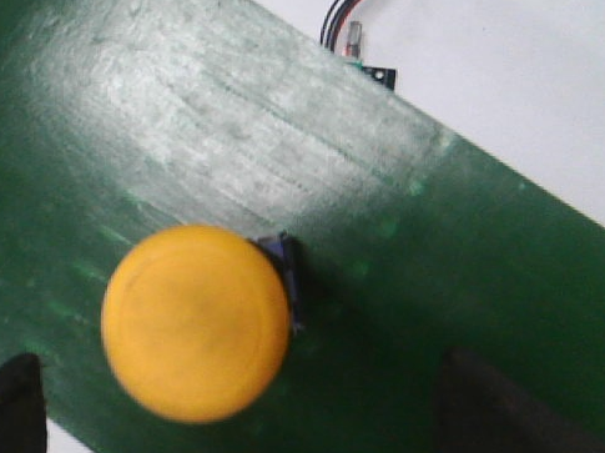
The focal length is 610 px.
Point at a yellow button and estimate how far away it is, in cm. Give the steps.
Location: (195, 308)
Opposite edges: (195, 226), (195, 422)
Apparent span = 422 - 226 = 196 px
Physical span ~ 3.8 cm
Depth = focal length * physical span / apparent span = 610 * 3.8 / 196 = 11.8 cm
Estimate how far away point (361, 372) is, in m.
0.189
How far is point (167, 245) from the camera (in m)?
0.119
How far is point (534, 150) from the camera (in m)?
0.249
